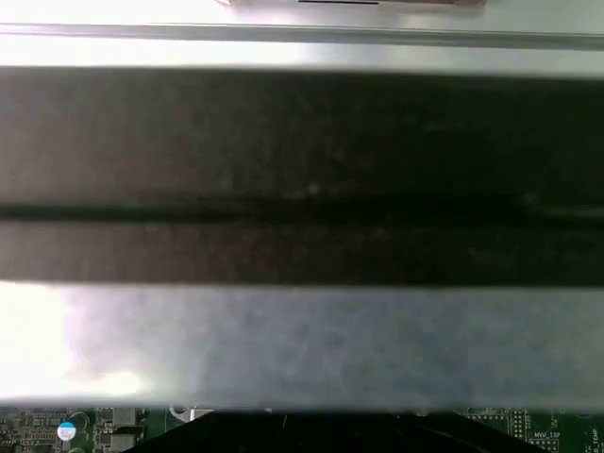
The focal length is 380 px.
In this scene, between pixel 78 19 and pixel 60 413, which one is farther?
pixel 78 19

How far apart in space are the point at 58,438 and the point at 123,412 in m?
0.033

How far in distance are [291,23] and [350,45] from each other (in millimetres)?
35

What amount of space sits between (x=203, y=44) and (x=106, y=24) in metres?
0.054

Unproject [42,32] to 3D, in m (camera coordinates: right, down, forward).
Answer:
(-0.139, -0.107, 0.201)

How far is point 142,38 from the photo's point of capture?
0.202 meters

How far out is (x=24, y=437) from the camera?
0.160m

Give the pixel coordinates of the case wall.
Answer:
(302, 341)

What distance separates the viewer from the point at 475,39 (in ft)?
0.677

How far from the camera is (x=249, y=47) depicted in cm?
20.3

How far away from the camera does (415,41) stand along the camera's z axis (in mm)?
205

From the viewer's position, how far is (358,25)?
0.672ft

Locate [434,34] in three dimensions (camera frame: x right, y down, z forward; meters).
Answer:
(0.075, -0.109, 0.206)

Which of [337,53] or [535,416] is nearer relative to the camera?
[535,416]

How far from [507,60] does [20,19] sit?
26.8cm

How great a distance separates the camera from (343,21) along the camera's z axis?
0.205 meters

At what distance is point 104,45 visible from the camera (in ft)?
0.660
